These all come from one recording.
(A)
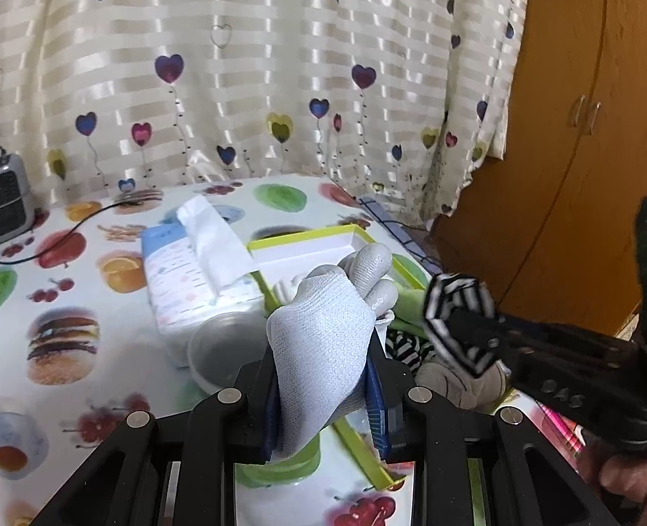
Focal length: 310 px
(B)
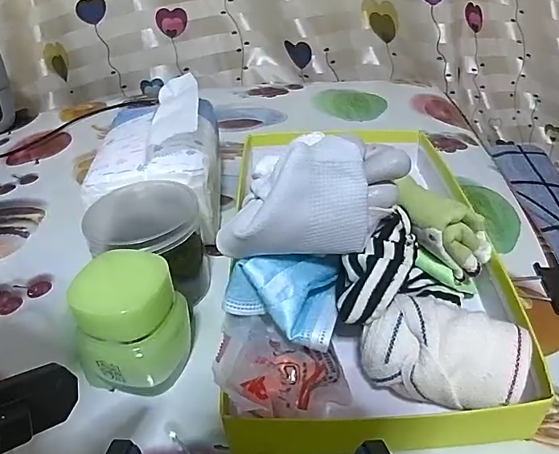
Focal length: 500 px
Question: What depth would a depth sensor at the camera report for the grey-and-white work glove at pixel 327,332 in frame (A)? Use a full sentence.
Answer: The depth of the grey-and-white work glove at pixel 327,332 in frame (A) is 93mm.

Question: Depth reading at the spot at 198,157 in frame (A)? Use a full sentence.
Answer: The depth of the spot at 198,157 in frame (A) is 607mm.

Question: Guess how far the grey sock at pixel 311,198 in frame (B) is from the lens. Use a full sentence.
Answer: The distance between the camera and the grey sock at pixel 311,198 in frame (B) comes out to 207mm.

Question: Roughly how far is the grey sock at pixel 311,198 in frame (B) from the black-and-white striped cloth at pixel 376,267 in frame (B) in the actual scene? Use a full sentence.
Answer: The segment joining the grey sock at pixel 311,198 in frame (B) and the black-and-white striped cloth at pixel 376,267 in frame (B) has a length of 44mm.

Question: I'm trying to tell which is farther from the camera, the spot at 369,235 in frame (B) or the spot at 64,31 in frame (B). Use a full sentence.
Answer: Between the spot at 369,235 in frame (B) and the spot at 64,31 in frame (B), the greater distance from the camera belongs to the spot at 64,31 in frame (B).

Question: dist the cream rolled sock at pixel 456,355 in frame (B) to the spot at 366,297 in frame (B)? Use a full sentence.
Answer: In the real scene, the cream rolled sock at pixel 456,355 in frame (B) and the spot at 366,297 in frame (B) are separated by 47mm, point to point.

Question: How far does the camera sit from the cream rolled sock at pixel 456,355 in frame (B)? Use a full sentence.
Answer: The cream rolled sock at pixel 456,355 in frame (B) is at a depth of 197mm.

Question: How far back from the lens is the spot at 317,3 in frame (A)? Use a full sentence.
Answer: Looking through the camera, the spot at 317,3 in frame (A) is about 453mm away.

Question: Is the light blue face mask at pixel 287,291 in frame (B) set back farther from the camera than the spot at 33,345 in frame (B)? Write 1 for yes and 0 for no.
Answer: 0

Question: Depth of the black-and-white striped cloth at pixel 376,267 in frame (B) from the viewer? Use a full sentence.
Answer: In camera coordinates, the black-and-white striped cloth at pixel 376,267 in frame (B) has a depth of 220mm.

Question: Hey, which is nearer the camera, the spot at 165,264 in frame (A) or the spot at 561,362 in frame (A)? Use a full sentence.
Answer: Between the spot at 165,264 in frame (A) and the spot at 561,362 in frame (A), the one more in the foreground is the spot at 561,362 in frame (A).

